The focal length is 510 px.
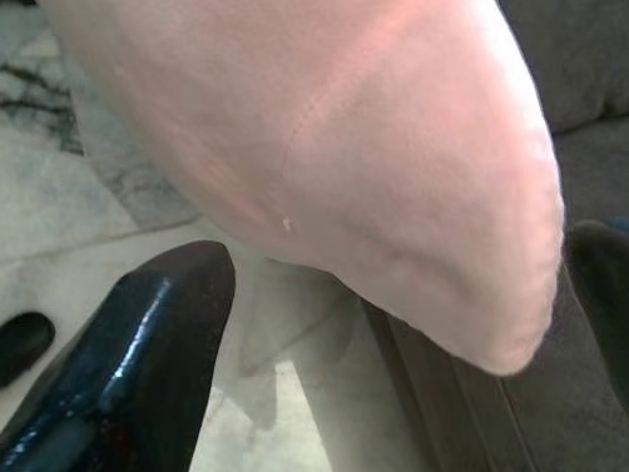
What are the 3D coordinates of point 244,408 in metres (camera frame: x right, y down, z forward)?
(-0.097, 0.242, 0.704)

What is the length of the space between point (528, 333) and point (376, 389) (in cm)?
66.9

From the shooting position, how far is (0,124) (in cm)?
84.0

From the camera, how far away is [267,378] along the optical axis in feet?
2.387

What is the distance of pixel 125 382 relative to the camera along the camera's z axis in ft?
0.199

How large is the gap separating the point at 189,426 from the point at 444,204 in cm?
6.7

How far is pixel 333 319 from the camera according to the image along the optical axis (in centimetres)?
78.2

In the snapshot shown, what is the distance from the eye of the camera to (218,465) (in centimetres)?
66.6

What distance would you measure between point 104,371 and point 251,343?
703mm

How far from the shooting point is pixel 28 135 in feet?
2.744

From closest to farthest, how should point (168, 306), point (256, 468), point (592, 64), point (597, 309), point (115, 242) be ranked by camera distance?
point (168, 306)
point (597, 309)
point (592, 64)
point (256, 468)
point (115, 242)

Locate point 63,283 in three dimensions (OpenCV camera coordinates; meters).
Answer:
(-0.362, 0.069, 0.734)

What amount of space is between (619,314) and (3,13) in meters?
1.077

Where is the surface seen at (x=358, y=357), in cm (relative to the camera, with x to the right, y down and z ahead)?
(6.8, 18.5, 76.5)

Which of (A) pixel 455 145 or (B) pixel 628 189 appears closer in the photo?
(A) pixel 455 145

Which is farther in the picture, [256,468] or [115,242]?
[115,242]

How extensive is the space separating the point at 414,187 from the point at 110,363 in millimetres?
75

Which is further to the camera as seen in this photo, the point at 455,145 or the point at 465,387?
the point at 465,387

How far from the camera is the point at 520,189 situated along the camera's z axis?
100 millimetres

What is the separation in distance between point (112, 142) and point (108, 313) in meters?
0.852

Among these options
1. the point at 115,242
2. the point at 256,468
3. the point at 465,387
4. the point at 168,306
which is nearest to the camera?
the point at 168,306

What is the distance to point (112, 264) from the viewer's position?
758 mm

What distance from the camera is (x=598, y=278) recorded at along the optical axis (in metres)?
0.091
